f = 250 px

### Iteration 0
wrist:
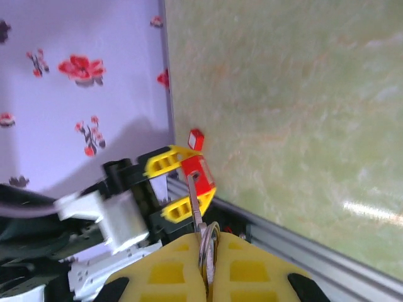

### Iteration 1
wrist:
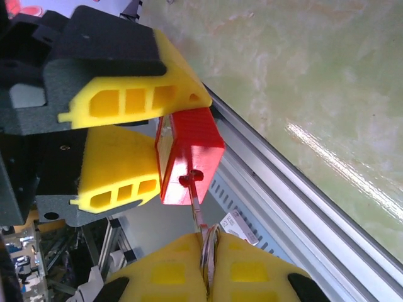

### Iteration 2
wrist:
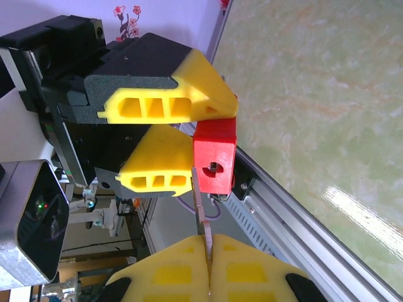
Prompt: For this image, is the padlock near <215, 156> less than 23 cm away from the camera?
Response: yes

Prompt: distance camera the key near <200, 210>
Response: 9.6 cm

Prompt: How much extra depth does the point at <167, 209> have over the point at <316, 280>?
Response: 49.9 cm

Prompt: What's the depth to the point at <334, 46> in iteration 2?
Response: 37.4 cm

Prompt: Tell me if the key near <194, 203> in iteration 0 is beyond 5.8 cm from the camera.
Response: yes

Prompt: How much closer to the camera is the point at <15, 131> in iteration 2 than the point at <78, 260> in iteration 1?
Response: 318.6 cm

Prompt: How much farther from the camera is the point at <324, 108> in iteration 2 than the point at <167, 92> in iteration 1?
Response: 28.1 cm

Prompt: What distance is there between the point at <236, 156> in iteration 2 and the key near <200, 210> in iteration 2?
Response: 45.7 cm

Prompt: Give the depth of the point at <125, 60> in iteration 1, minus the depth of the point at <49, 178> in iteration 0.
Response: -58.8 cm

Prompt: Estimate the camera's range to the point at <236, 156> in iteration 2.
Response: 54.6 cm

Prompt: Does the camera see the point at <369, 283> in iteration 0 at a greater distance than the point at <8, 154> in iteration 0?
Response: no

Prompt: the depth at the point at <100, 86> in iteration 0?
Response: 70.8 cm

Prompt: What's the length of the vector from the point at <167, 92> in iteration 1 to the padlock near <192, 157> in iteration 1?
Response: 2.8 cm

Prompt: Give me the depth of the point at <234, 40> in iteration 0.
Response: 44.8 cm

